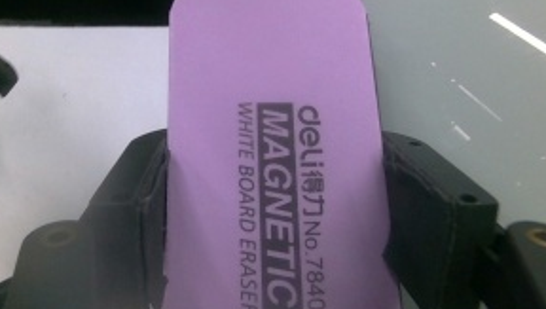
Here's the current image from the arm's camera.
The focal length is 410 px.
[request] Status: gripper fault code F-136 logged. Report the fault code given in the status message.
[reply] F-136
[request] How far back is the surface at <38, 109> relative to the surface at <315, 298>, as seen by the camera in m?
[reply] 0.228 m.
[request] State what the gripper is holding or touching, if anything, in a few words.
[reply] A purple whiteboard eraser
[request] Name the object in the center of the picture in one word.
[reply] Eraser
[request] Now determine: the surface at <40, 175> or the surface at <237, 0>, which is farther from the camera?
[reply] The surface at <40, 175>.
[request] Distance from the surface at <368, 203> to the purple whiteboard eraser located at <273, 165> in m?
[reply] 0.022 m.
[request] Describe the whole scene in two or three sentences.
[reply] A purple Deli magnetic whiteboard eraser with dark printed text sits between the two black jaws of a gripper. Behind it, there is a white surface on the left and a glossy grey surface with bright reflections on the right. A black strip runs along the top left edge.
[request] The purple whiteboard eraser located at <273, 165> is how far from the camera in m?
[reply] 0.090 m.
